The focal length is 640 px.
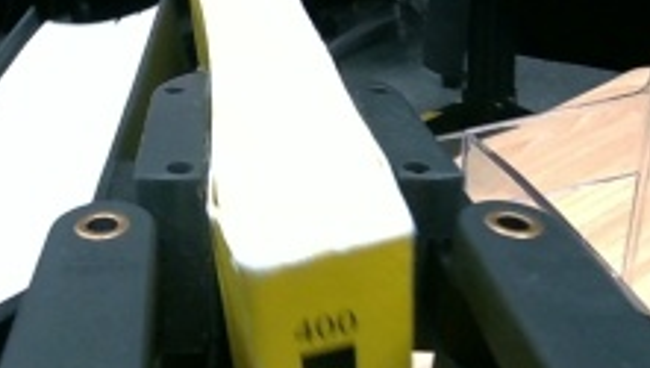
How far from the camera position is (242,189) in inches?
2.81

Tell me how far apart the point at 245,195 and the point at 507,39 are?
1488mm

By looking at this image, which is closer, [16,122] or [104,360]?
[104,360]

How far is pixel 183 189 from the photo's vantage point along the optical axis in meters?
0.07

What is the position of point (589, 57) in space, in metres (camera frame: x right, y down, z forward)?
(0.564, -0.278, 1.465)

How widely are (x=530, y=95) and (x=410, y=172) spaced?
1.60 metres

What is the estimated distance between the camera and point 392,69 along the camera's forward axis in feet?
6.53

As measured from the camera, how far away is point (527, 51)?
156.3cm

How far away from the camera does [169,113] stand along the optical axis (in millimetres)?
92

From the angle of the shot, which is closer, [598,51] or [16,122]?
[16,122]

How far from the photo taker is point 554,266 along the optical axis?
69 mm

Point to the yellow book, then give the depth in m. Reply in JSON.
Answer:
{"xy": [298, 189], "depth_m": 0.071}

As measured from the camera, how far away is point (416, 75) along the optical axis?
1952 mm

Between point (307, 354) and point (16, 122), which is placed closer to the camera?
point (307, 354)

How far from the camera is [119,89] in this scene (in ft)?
0.43

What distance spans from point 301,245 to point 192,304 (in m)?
0.02

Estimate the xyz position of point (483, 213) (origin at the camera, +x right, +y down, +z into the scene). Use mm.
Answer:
(18, 3, 79)

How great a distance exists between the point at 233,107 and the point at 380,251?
0.102 feet
